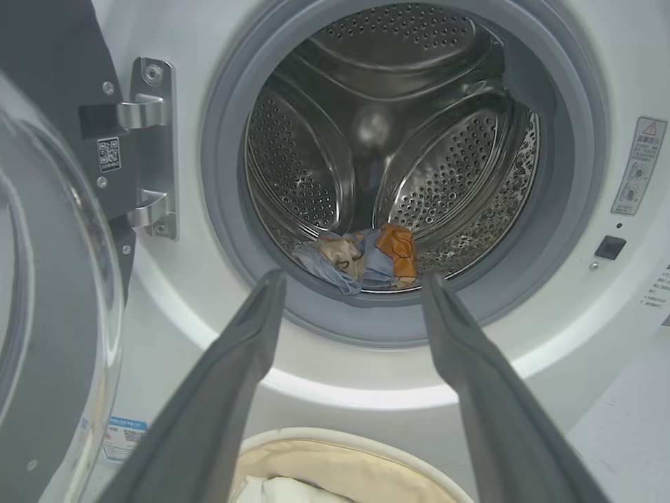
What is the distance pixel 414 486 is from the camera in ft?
1.275

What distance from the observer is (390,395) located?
1.338 ft

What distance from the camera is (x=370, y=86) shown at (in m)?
0.548

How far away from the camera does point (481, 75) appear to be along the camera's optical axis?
52.9 cm

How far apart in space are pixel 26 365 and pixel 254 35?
0.236 m

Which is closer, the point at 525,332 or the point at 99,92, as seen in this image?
the point at 99,92

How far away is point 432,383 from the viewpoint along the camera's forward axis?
0.401 metres

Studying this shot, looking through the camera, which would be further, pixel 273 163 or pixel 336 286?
pixel 273 163

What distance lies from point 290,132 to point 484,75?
33.3cm

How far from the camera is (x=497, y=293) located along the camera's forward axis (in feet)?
1.107

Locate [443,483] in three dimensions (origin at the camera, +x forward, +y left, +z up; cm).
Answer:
(37.1, -11.9, -25.6)

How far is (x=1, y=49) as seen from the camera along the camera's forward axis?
142 mm

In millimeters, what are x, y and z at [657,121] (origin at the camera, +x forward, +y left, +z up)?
(237, -249, 100)

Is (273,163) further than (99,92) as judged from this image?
Yes

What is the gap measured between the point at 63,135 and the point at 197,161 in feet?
0.326

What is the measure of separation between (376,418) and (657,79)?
41.9cm

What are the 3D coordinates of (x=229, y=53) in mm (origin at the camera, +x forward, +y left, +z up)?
(234, 72, 135)

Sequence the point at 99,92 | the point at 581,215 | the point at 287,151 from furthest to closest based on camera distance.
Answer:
1. the point at 287,151
2. the point at 581,215
3. the point at 99,92

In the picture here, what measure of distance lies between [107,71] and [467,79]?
20.07 inches

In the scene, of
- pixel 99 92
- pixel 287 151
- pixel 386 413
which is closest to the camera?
pixel 99 92

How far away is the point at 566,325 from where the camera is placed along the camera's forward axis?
346 millimetres

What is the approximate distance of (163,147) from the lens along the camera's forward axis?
0.268 m

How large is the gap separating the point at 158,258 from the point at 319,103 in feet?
1.218
